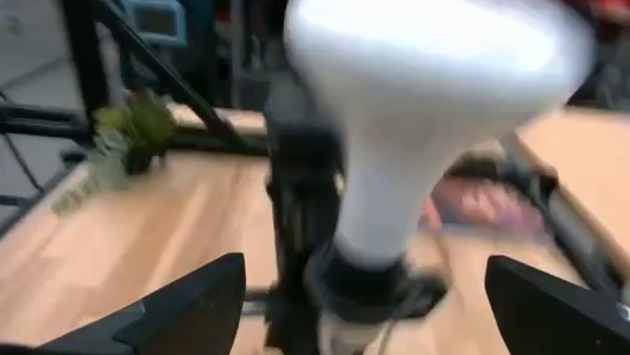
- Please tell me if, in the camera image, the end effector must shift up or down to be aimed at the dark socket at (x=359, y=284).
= down
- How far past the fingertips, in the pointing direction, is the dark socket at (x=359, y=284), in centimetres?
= 7.2
